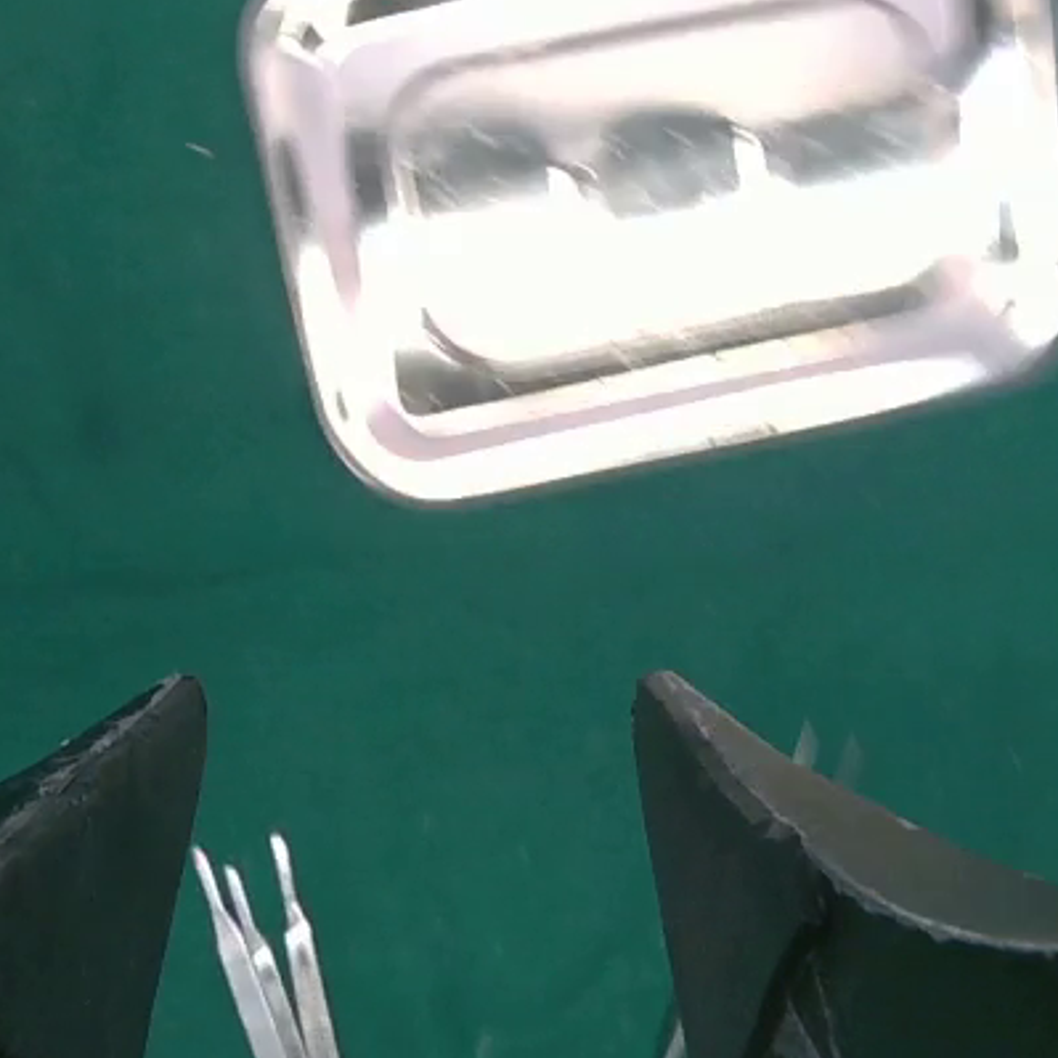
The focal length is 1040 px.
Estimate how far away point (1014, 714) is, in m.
0.359
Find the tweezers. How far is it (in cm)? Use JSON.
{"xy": [293, 1040], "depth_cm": 34.5}
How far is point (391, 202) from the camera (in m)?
0.317
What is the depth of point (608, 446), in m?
0.333
